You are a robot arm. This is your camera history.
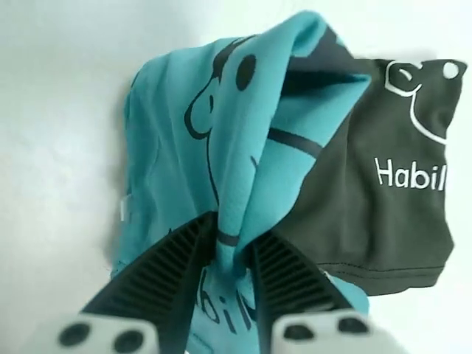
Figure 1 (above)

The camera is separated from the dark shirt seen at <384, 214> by 22.2 centimeters.
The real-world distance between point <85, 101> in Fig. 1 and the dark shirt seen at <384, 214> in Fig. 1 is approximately 21.2 centimeters.
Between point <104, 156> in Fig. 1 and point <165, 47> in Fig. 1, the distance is 8.4 centimeters.
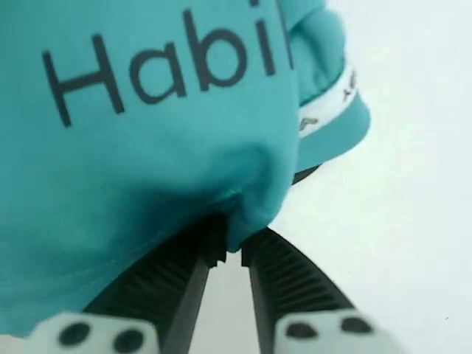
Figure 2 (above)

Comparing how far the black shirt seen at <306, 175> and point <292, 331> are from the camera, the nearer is point <292, 331>.
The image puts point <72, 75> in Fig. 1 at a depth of 21.9 centimeters.
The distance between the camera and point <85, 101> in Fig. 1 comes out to 22.2 centimeters.
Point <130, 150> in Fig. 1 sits 20.4 centimeters from the camera.
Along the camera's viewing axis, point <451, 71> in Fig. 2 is 12.1 centimeters out.
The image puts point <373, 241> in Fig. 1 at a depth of 22.3 centimeters.
